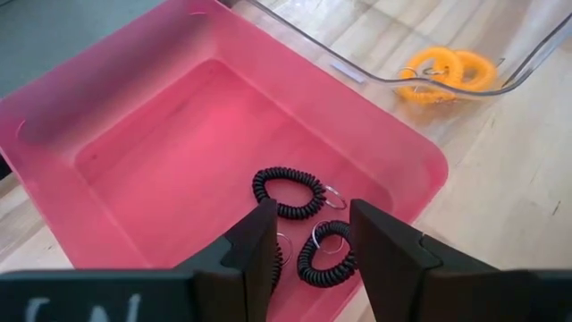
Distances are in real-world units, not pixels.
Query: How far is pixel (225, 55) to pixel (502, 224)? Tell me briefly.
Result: My estimate is 27.7 cm.
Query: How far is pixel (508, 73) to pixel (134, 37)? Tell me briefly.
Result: My estimate is 34.3 cm.
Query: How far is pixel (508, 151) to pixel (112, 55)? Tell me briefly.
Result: My estimate is 33.6 cm.
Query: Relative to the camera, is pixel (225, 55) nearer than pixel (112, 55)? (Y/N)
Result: N
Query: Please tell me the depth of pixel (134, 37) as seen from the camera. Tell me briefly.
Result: About 23.7 cm.
